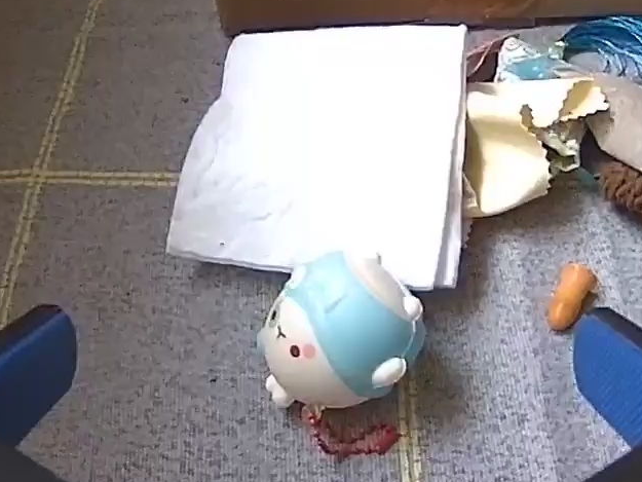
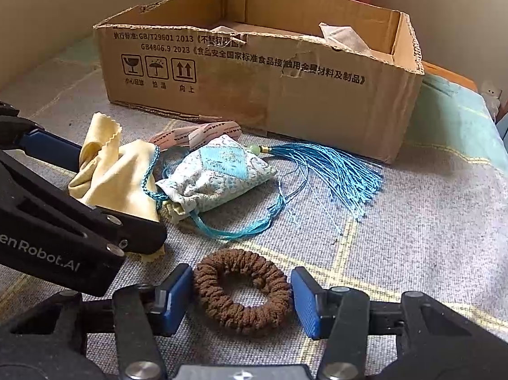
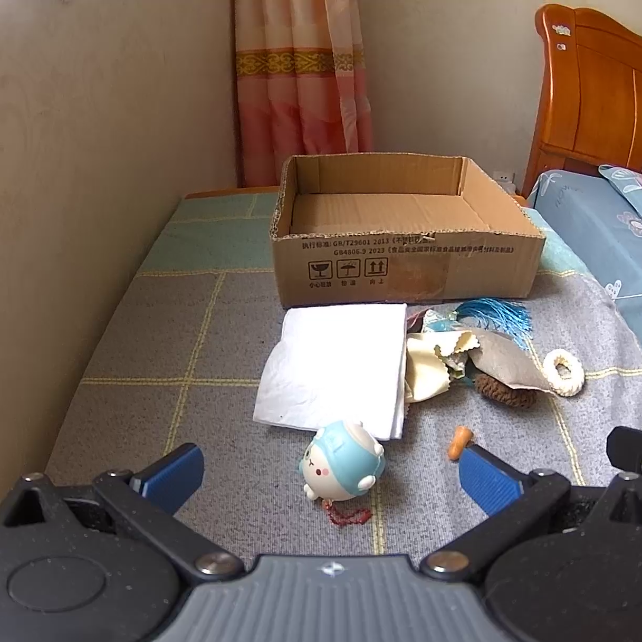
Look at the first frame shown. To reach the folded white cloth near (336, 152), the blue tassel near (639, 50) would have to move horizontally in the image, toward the left.
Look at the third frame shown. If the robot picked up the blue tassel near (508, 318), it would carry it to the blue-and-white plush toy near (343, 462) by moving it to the left in the frame.
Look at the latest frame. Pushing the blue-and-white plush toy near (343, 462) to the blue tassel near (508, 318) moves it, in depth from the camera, farther
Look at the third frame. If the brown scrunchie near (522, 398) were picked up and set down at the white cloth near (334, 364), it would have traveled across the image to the left.
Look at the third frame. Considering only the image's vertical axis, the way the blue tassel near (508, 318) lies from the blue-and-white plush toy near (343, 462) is up.
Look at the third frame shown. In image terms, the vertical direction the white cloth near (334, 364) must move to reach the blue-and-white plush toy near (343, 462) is down.
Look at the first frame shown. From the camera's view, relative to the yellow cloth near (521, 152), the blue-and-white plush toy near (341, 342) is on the left.
